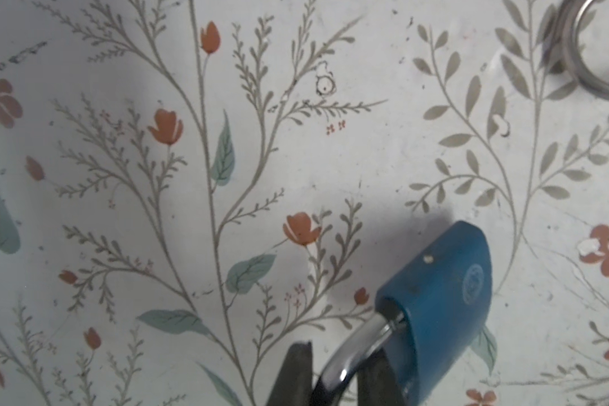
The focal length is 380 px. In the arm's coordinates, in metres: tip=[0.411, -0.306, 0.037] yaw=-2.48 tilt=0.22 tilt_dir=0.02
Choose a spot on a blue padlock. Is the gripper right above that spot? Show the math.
Blue padlock: at (432, 304)
Going straight down, the gripper lands at: (350, 272)
Offset right in the image ≈ 0.024 m
Offset up in the image ≈ 0.016 m (measured parallel to the ground, though from here the point appears below the landing spot)
Image right, in the arm's axes = (cos(yaw), sin(yaw)) = (cos(-2.48), sin(-2.48)) = (-0.789, -0.614)
Image up, in the arm's axes = (-sin(yaw), cos(yaw)) = (0.614, -0.789)
Move = offset right × image right + offset up × image up = 0.024 × (-0.789, -0.614) + 0.016 × (0.614, -0.789) = (-0.009, -0.027) m
New position = tip + move = (0.411, -0.306) + (-0.009, -0.027) = (0.402, -0.333) m
Distance to move = √((-0.009)² + (-0.027)²) = 0.028 m
Lined up (within 0.02 m)? 0.028 ≥ 0.02, so no
